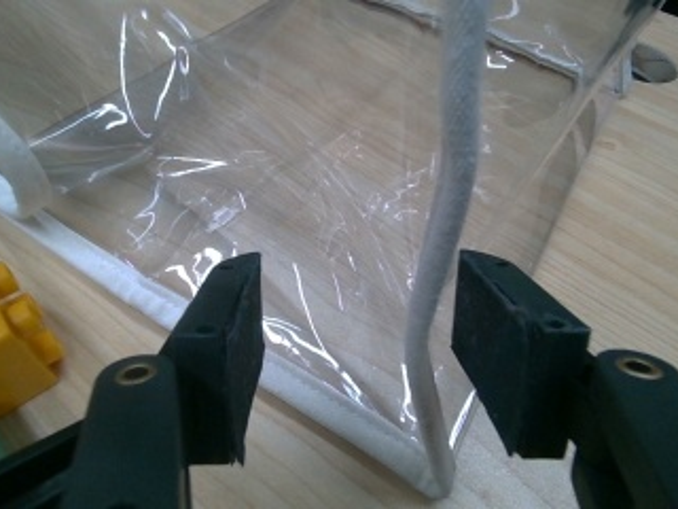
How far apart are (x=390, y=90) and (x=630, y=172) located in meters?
0.120

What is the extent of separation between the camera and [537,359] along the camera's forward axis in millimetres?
70

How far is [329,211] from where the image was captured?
18.2 cm

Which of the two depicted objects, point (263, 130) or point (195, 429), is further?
point (263, 130)

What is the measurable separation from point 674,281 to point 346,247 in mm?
128

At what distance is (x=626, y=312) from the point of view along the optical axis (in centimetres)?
17.0

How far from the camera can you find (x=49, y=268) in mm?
155

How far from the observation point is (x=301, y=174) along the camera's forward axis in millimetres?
193

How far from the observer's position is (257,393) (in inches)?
5.40

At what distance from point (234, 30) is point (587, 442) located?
0.858 ft

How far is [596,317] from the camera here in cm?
16.8

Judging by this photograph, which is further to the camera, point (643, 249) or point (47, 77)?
point (47, 77)

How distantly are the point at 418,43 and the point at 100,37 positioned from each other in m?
0.176

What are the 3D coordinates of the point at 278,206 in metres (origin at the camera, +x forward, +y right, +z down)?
(0.180, -0.024, -0.019)

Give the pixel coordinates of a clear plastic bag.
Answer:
(318, 160)

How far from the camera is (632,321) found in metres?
0.168

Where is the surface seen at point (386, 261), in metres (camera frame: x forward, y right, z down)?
(0.170, 0.017, 0.003)

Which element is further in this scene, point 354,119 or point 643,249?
point 354,119
